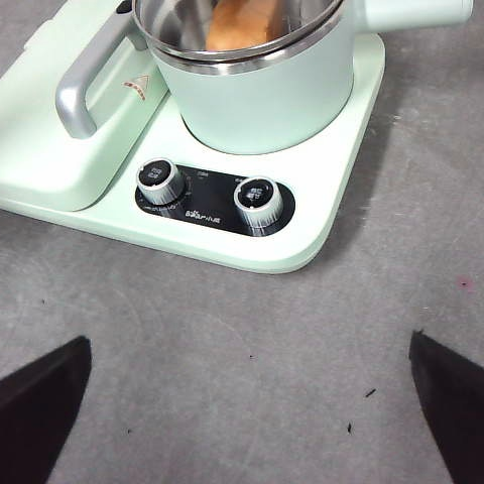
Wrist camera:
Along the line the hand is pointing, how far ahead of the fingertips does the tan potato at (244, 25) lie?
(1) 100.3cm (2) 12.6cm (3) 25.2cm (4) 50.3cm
3

